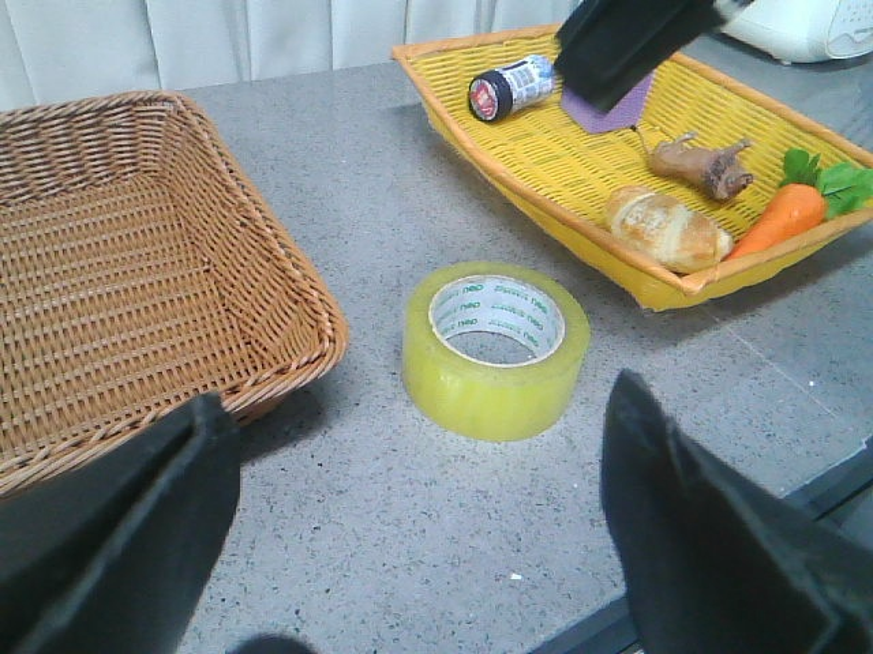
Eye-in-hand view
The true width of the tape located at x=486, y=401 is 4.0 inches.
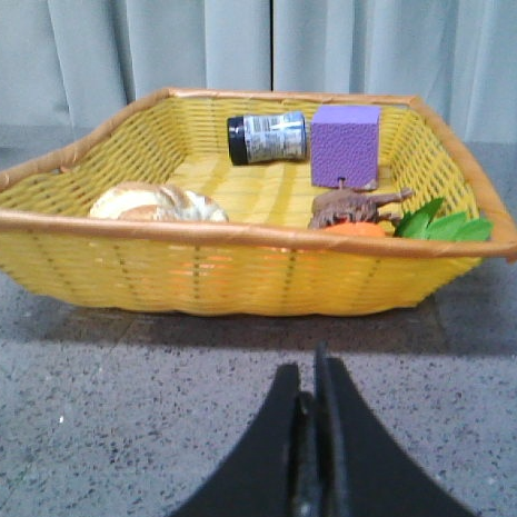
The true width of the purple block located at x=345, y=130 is 2.3 inches.
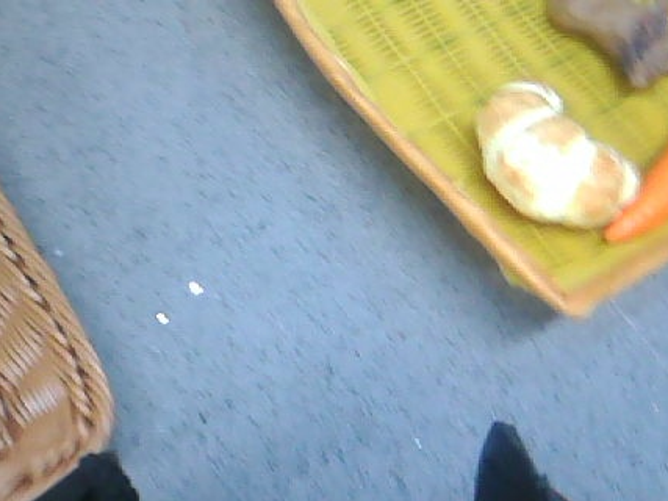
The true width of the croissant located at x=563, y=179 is 2.0 inches.
